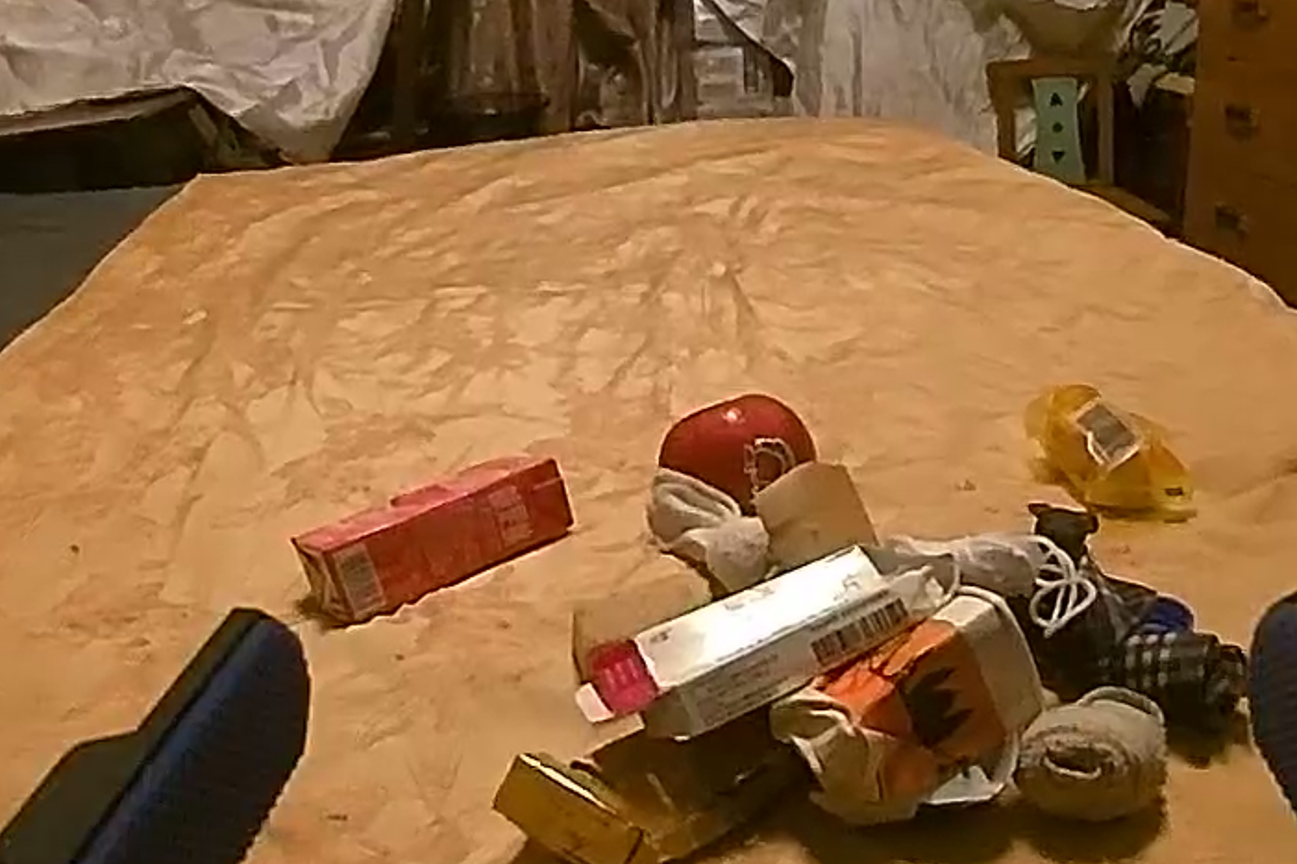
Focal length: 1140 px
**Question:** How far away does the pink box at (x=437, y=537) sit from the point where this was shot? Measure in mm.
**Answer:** 514mm

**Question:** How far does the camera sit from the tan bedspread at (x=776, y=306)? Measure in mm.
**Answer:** 917mm

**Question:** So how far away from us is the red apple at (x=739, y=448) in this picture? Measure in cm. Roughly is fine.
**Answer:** 54cm

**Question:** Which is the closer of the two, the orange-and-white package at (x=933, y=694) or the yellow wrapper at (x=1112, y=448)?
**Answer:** the orange-and-white package

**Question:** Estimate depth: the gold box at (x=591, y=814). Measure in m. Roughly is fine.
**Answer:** 0.33m

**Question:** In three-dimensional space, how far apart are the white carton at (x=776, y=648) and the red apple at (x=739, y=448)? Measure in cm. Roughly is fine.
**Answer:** 18cm

